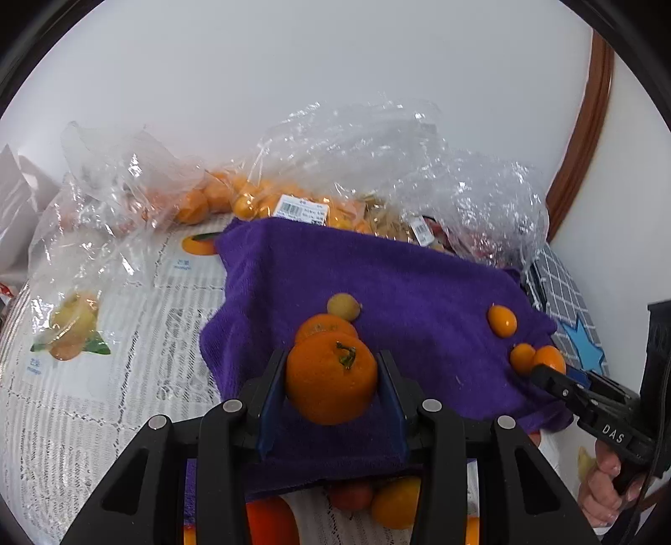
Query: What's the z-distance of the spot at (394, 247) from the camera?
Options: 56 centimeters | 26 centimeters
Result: 26 centimeters
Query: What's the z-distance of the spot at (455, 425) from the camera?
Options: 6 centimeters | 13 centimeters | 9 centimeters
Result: 6 centimeters
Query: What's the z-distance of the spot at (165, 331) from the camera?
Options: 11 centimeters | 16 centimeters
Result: 16 centimeters
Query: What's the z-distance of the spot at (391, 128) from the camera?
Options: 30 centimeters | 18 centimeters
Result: 30 centimeters
